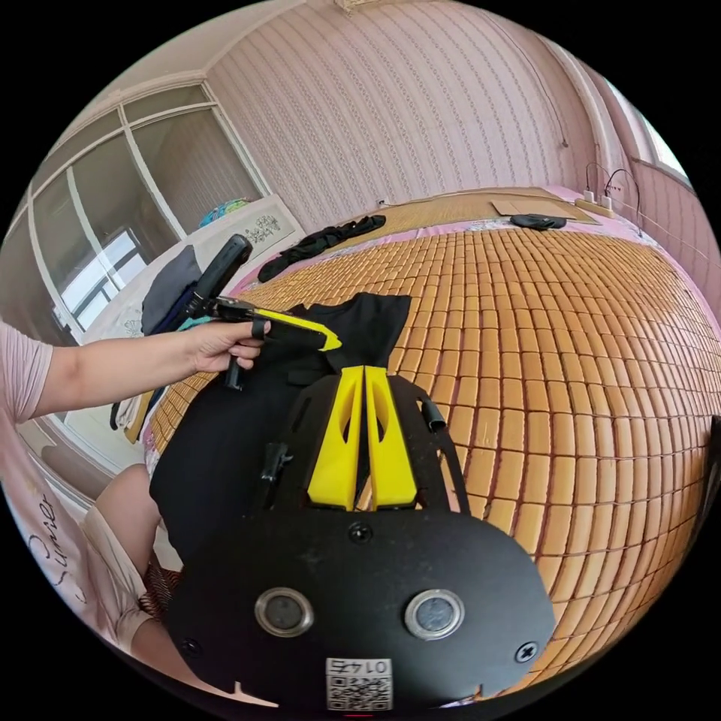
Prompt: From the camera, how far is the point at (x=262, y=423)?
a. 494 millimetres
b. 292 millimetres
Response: b. 292 millimetres

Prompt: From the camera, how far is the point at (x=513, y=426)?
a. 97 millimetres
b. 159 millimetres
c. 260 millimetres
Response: b. 159 millimetres

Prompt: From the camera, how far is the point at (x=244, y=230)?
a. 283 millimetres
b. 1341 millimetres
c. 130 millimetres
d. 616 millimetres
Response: b. 1341 millimetres

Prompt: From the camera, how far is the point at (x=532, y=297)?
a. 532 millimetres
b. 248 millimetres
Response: b. 248 millimetres

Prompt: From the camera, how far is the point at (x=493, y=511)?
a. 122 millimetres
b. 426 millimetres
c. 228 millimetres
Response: a. 122 millimetres

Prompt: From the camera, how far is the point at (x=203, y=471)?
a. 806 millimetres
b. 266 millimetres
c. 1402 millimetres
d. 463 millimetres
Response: b. 266 millimetres

